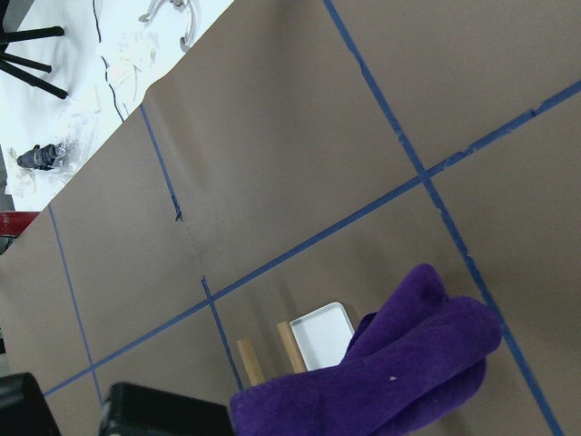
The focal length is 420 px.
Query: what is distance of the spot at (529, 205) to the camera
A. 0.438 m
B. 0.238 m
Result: A.
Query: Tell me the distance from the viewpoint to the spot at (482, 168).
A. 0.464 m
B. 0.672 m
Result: A.
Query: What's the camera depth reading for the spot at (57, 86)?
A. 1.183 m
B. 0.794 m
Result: A.
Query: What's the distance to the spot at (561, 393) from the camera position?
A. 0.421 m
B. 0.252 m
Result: A.
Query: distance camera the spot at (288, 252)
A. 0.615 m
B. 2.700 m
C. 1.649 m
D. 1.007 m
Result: A.
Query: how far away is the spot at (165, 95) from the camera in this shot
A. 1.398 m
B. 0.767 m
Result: B.
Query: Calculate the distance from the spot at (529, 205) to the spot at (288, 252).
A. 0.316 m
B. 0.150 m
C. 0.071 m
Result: A.
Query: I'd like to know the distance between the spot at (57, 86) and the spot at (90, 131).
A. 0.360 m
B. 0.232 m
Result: B.
